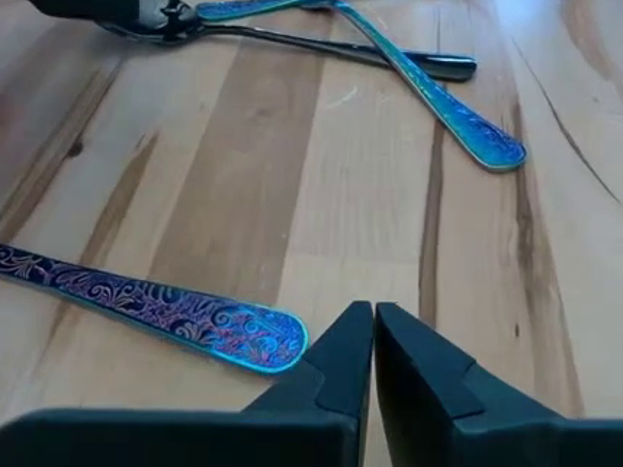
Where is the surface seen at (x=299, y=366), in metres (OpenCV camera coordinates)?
(-0.002, 0.021, 0.073)

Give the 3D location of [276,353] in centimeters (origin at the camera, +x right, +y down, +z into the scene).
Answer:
(-1.0, 3.4, 13.3)

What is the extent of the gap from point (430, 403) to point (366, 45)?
0.685ft

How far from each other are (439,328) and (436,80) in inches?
5.06

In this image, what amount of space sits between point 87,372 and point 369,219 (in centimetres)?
10.0

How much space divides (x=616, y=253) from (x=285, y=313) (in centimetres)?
11.2

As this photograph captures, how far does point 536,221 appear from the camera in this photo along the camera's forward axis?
0.163 meters

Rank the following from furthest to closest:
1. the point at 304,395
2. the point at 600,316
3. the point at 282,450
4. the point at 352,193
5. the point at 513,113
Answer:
1. the point at 513,113
2. the point at 352,193
3. the point at 600,316
4. the point at 304,395
5. the point at 282,450

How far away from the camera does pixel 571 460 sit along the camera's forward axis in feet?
0.110

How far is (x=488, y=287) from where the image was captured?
0.147 meters

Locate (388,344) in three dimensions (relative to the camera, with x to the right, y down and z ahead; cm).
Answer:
(1.4, 2.0, 8.6)

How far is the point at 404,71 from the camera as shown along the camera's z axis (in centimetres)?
21.5

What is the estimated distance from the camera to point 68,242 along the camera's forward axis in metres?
0.166

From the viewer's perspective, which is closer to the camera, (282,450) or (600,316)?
(282,450)

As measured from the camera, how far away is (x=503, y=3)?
264 mm

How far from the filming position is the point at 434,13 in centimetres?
25.7

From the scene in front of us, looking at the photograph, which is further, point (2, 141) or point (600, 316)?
point (2, 141)

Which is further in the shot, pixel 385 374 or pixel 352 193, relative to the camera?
pixel 352 193

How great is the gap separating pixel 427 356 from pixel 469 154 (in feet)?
0.426

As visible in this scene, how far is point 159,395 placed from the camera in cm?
13.0

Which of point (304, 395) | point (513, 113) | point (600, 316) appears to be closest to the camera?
point (304, 395)

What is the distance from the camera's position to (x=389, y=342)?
0.085 m

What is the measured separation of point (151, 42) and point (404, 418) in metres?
0.232
